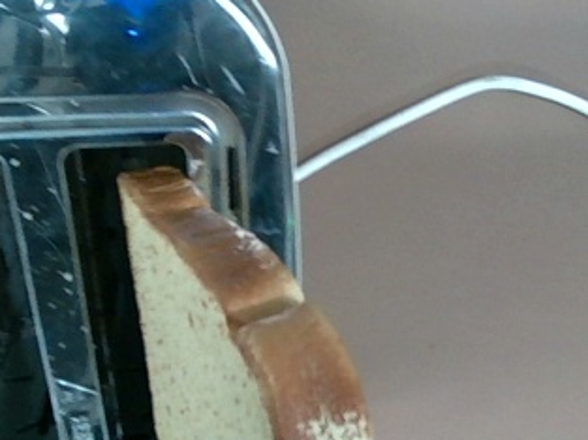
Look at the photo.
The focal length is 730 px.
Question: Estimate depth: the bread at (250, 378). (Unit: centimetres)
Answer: Approximately 13.6 centimetres

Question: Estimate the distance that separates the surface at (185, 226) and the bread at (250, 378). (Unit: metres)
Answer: Approximately 0.051 metres

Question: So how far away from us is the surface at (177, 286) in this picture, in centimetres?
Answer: Approximately 16.9 centimetres

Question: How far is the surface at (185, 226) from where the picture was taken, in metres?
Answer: Approximately 0.174 metres

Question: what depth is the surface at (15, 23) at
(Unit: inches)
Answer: Approximately 8.1 inches

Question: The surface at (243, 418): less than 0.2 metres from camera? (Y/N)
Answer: Y

